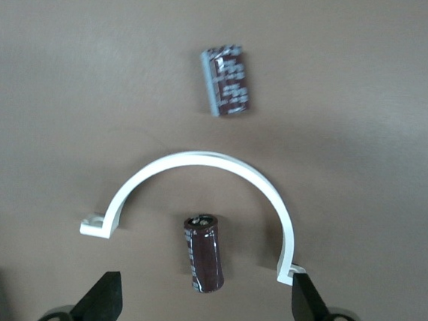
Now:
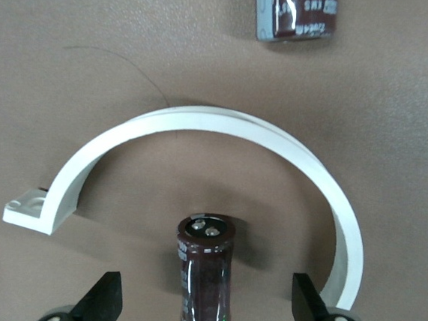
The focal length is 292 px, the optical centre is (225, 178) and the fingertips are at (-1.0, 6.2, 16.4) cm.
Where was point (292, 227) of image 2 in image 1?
[254, 217]
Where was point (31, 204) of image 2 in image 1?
[94, 221]
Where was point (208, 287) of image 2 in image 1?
[206, 256]
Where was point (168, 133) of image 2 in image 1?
[171, 169]
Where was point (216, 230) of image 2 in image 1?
[206, 221]
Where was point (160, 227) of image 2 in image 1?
[173, 228]
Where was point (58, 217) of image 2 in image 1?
[111, 227]
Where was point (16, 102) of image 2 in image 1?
[81, 163]
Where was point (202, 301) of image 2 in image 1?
[203, 266]
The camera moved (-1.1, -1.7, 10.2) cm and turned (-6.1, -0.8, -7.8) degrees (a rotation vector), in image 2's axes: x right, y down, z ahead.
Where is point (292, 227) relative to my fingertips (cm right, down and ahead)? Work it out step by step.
In image 1: (254, 217)
Lens distortion: small
Corrected for the turn = (254, 217) rotated by (6.1, 0.8, 7.8) degrees = (254, 190)
Disparity in x = 254 - 292 = -38 px
Pixels from centre = 254 - 225 = 29 px
Depth = (focal length * move right - pixels from centre * move ahead) / disparity = (292 * (-1.1) - 29 * 10.2) / (-38) = (-321.2 - 295.8) / (-38) = -617 / (-38) = 16.2 cm
Right of the camera = (x - centre x) * depth / focal length = (292 - 225) * 16.2 / 292 = 3.7 cm
Down from the camera = (y - centre y) * depth / focal length = (227 - 178) * 16.2 / 292 = 2.7 cm
From the fingertips = (right, down, depth) - fingertips = (3.7, 2.7, 16.2) - (-1.0, 6.2, 16.4) = (4.7, -3.5, -0.2) cm
Would closing now pinch that exact spot? no
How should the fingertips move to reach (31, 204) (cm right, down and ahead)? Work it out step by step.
In image 1: (94, 221)
Lens distortion: small
Corrected for the turn = (94, 221) rotated by (6.1, 0.8, 7.8) degrees = (97, 172)
Disparity in x = 97 - 31 = 66 px
Pixels from centre = 97 - 225 = -128 px
Depth = (focal length * move right - pixels from centre * move ahead) / disparity = (292 * (-1.1) - (-128) * 10.2) / 66 = (-321.2 - (-1305.6)) / 66 = 984.4 / 66 = 14.9 cm
Right of the camera = (x - centre x) * depth / focal length = (31 - 225) * 14.9 / 292 = -9.9 cm
Down from the camera = (y - centre y) * depth / focal length = (204 - 178) * 14.9 / 292 = 1.3 cm
From the fingertips = (right, down, depth) - fingertips = (-9.9, 1.3, 14.9) - (-1.0, 6.2, 16.4) = (-8.9, -4.9, -1.5) cm
Would closing now pinch that exact spot? no
